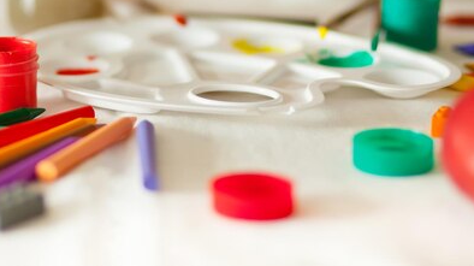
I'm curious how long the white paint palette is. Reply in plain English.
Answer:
The actual length of the white paint palette is close to 8.5 in.
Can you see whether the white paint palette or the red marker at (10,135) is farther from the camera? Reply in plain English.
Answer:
Comparing the red marker at (10,135) and the white paint palette, the more distant object is the white paint palette.
